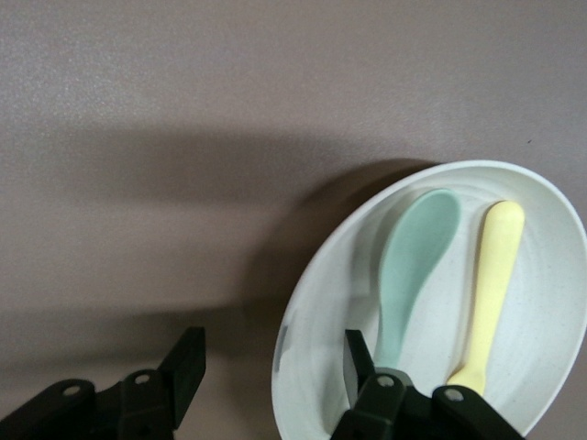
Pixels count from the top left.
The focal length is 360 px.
- the spoon at pixel (423, 234) relative to the jaws, all three axes please
[cm]
= right 7.1, up 5.7 and forward 1.1
- Need depth of the plate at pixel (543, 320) from the camera. [cm] Number only.
= 21.7
- Where's the plate relative to the claw, left or right?
= right
